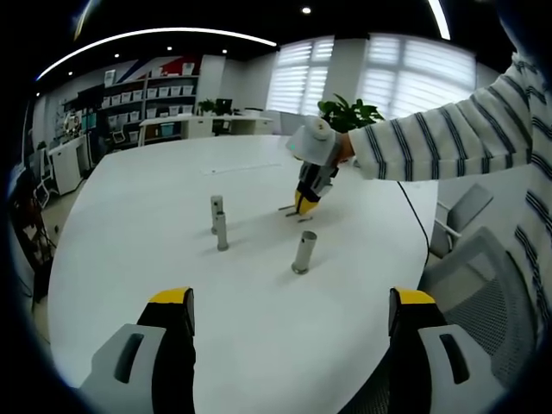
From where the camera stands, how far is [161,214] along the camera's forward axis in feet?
0.993

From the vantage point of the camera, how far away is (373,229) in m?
0.391

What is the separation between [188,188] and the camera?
408 mm

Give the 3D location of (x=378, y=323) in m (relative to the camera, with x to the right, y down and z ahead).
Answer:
(0.121, 0.150, 0.191)

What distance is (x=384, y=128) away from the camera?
0.251 metres

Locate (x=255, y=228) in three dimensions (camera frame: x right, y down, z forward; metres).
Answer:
(-0.058, 0.032, 0.324)

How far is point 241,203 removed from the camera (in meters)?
0.390

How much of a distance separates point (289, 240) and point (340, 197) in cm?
25.7

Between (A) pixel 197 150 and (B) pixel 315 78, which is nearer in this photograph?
(A) pixel 197 150

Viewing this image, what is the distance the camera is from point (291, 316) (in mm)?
192

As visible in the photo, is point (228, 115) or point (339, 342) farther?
point (228, 115)

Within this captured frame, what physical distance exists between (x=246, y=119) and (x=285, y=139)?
2082 millimetres

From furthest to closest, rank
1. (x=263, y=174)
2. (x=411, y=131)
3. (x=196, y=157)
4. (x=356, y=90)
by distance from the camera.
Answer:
(x=356, y=90), (x=196, y=157), (x=263, y=174), (x=411, y=131)

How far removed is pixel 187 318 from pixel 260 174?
513 millimetres

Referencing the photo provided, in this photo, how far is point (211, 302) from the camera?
0.187 metres

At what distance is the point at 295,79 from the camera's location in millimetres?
3031

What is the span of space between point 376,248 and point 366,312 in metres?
0.157

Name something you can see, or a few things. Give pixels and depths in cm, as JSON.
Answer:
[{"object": "pins", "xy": [222, 231], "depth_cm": 24.9}]
